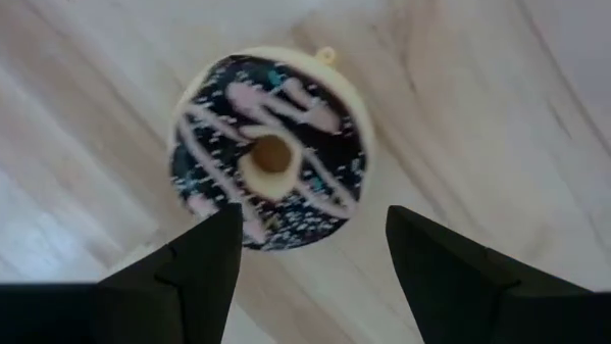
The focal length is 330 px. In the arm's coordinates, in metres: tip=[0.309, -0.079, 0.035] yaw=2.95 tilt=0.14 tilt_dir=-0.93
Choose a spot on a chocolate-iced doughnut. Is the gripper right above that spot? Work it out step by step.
Chocolate-iced doughnut: at (266, 162)
Spot straight below the gripper: (317, 198)
Offset right in the picture ≈ -0.021 m
Offset up in the picture ≈ 0.012 m
Picture right, in the arm's axes = (cos(yaw), sin(yaw)) = (cos(2.95), sin(2.95)) = (-0.982, 0.190)
Picture up, in the arm's axes = (-sin(yaw), cos(yaw)) = (-0.190, -0.982)
Move = offset right * picture right + offset up * picture up = -0.021 * (-0.982, 0.190) + 0.012 * (-0.190, -0.982) = (0.018, -0.016) m
Goal = tip + move = (0.309, -0.079) + (0.018, -0.016) = (0.327, -0.095) m
Length of the move = sqrt(0.018^2 + (-0.016)^2) = 0.024 m
Lined up (within 0.02 m)? 0.024 >= 0.02, so no
